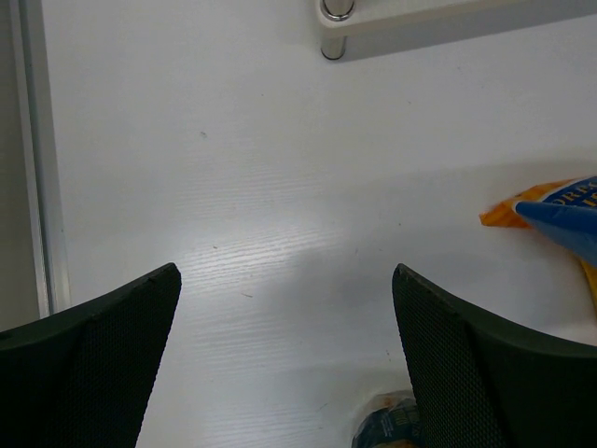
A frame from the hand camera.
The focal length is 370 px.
- does pixel 557,343 sit closer to the lens than pixel 479,275 does
- Yes.
- Quick one: depth of pixel 520,179?
- It's roughly 366 mm from the lens.
- I'd like the distance from the camera to pixel 167,66.
- The depth is 383 mm.
- In three-dimensional space, how far apart are pixel 479,275 and pixel 557,343?
- Straight line: 315 mm.
